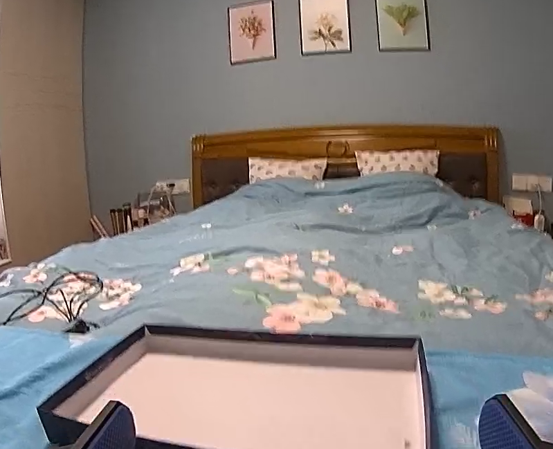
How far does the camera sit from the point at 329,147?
2359 millimetres.
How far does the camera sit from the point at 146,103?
2744 millimetres.
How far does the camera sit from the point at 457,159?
2127 millimetres.
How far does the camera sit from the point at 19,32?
2218 millimetres.
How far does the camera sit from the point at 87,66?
2842 millimetres.
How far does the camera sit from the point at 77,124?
2844 millimetres.
